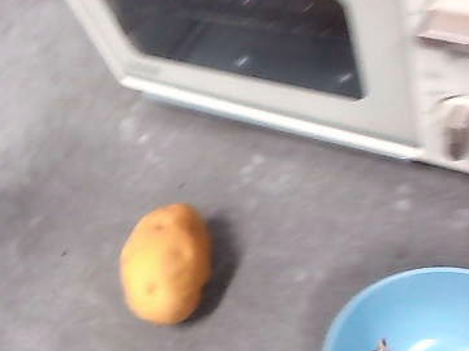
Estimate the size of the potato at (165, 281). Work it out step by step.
Real span ≈ 8.5 cm
Opposite edges: (165, 207), (165, 323)
Apparent span = 323 − 207 = 116 px
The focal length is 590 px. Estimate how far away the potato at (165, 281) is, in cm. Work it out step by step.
Depth = focal length × real span ÷ apparent span = 590 × 8.5 ÷ 116 = 43.2 cm
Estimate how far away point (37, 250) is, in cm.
53.8
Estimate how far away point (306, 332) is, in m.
0.399
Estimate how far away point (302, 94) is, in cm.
42.2
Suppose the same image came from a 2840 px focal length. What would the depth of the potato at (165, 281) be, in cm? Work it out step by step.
Depth = focal length × real span ÷ apparent span = 2840 × 8.5 ÷ 116 = 208.1 cm
